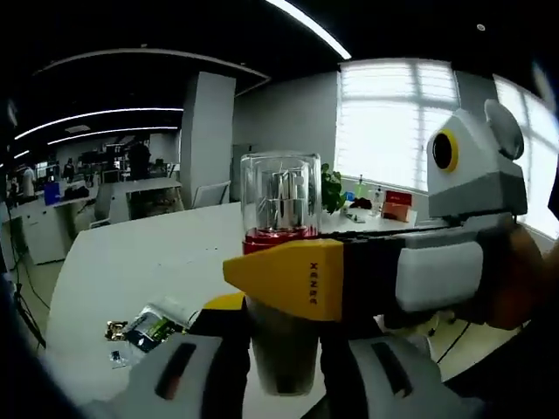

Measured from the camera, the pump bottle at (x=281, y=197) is 7.5 cm away.
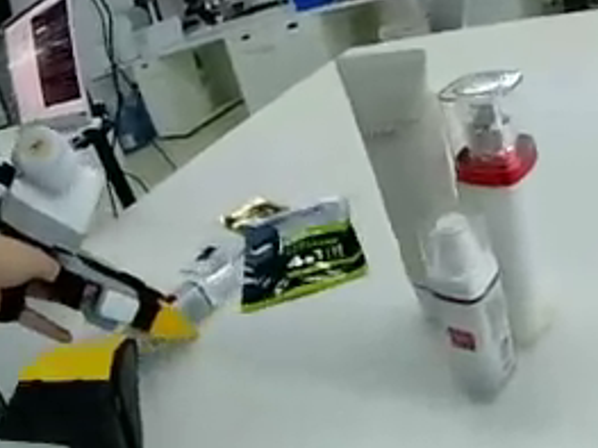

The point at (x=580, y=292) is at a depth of 28.8 cm.
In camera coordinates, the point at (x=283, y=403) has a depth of 31.4 cm.
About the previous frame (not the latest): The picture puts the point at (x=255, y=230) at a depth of 7.8 cm.
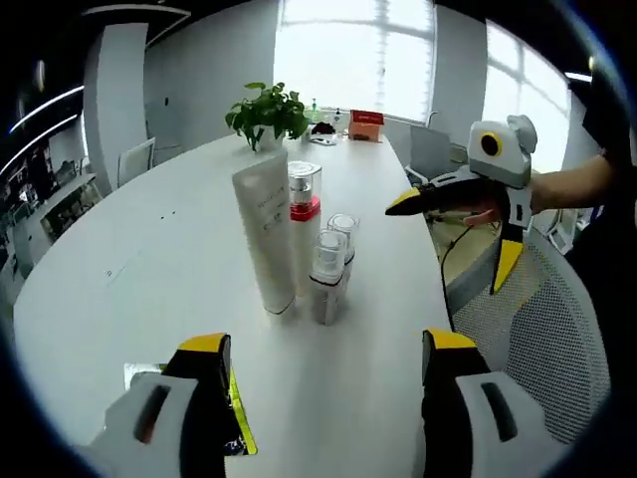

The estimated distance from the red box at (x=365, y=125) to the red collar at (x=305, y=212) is 126.0 cm.
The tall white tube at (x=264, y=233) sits 15.2 cm from the camera.
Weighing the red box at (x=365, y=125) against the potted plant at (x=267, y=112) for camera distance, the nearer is the potted plant.
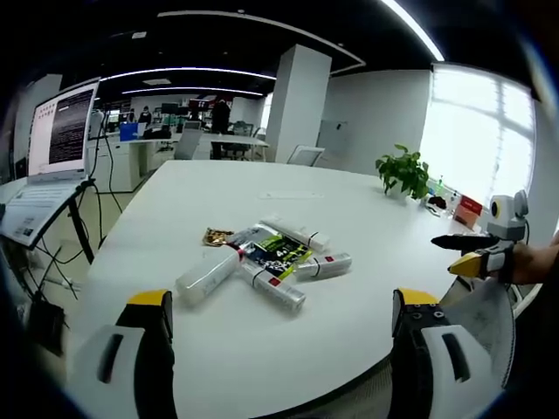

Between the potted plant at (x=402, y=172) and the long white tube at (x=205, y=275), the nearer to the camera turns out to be the long white tube.
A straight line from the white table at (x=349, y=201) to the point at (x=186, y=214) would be 65.4 cm long.
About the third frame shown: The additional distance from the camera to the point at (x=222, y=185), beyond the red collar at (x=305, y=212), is 35.7 cm.
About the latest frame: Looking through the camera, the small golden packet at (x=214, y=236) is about 38.9 cm away.
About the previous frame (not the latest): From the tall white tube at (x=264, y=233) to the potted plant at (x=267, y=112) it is 77.9 cm.
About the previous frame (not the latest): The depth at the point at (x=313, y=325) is 24.3 cm.
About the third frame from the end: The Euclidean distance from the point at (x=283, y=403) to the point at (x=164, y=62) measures 379.6 cm.
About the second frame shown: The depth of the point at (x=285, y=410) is 30.8 cm.
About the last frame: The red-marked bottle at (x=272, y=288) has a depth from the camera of 26.1 cm.
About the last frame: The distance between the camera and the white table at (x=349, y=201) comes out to 78.8 cm.
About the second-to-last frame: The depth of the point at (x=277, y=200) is 15.7 cm.
